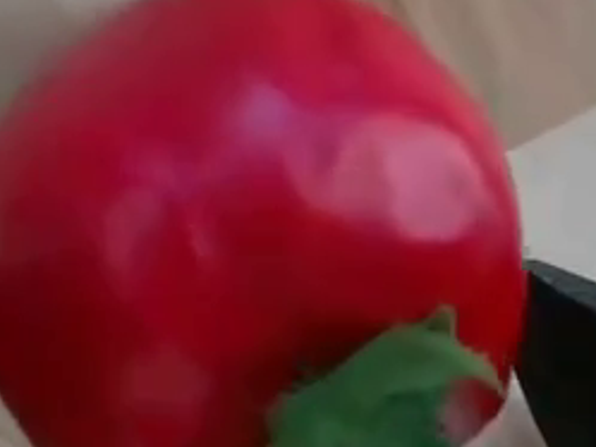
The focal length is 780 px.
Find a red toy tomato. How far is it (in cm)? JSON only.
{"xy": [238, 187], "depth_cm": 7.8}
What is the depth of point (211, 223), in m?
0.078
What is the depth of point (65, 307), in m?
0.083
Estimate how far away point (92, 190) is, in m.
0.081
